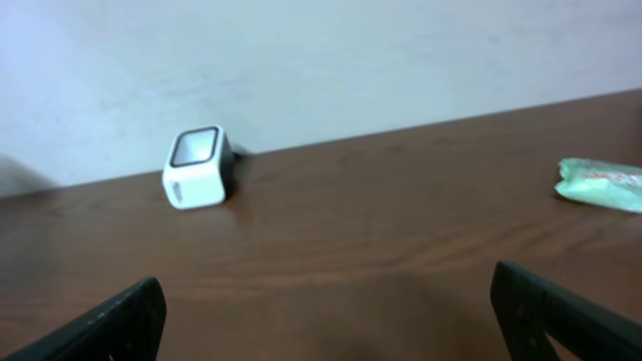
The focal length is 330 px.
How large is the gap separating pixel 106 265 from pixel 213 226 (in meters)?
0.14

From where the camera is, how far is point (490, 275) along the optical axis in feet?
0.98

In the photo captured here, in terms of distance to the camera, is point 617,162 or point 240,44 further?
point 240,44

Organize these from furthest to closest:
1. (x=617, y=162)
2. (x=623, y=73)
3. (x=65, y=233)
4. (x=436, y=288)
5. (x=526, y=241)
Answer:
(x=623, y=73) → (x=65, y=233) → (x=617, y=162) → (x=526, y=241) → (x=436, y=288)

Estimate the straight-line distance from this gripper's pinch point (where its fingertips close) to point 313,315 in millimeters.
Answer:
220

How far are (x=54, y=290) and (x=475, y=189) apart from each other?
0.54 m

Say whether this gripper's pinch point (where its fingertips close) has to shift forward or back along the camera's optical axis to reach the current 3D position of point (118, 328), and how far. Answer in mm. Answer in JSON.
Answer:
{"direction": "back", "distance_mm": 21}

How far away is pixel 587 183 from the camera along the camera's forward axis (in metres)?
0.34

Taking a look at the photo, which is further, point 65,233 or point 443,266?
point 65,233

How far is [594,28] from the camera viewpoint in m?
0.51

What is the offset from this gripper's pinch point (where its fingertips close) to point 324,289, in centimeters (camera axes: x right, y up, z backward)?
(0.7, -7.4, -22.5)

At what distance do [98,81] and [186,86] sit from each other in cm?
15.4

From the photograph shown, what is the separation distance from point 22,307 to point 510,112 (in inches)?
30.34

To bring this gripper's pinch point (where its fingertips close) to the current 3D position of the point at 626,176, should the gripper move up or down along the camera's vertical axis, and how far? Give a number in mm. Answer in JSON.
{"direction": "up", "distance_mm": 37}

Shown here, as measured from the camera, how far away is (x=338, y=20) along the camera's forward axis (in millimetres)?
511

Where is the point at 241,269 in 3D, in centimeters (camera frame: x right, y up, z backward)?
(-8.6, -10.1, -36.5)

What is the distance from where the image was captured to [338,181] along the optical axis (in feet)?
1.61

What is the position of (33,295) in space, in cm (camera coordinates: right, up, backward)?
(-34.5, -14.1, -39.1)

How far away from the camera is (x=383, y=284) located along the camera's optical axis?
1.023ft

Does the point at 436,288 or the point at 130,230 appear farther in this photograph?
the point at 130,230

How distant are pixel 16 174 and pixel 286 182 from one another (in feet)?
1.94

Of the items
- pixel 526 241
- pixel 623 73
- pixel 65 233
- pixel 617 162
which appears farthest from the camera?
pixel 623 73

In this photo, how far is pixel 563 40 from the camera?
20.43 inches

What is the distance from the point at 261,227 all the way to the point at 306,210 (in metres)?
0.06

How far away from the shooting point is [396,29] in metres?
0.52

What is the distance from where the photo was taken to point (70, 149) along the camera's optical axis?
2.080 feet

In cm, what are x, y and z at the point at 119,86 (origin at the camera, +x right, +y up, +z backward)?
(-35.0, 16.3, -56.9)
